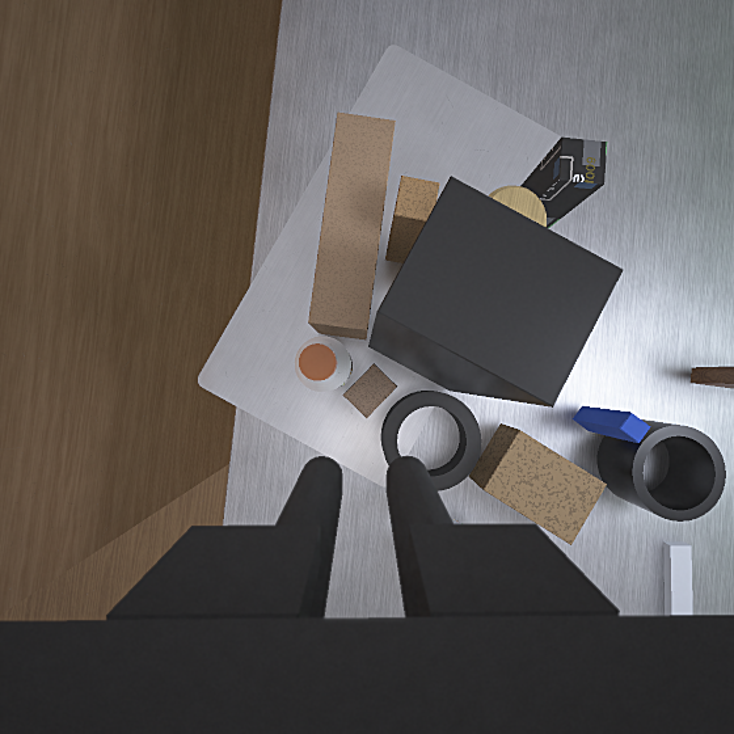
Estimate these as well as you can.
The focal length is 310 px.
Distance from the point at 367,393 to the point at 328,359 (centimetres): 11
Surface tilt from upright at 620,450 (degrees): 0
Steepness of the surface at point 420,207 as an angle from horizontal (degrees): 0
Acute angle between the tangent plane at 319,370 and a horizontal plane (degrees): 0
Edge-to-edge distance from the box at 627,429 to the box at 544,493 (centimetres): 5
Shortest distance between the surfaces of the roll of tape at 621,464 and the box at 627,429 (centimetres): 2
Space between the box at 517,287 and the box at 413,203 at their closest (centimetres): 2
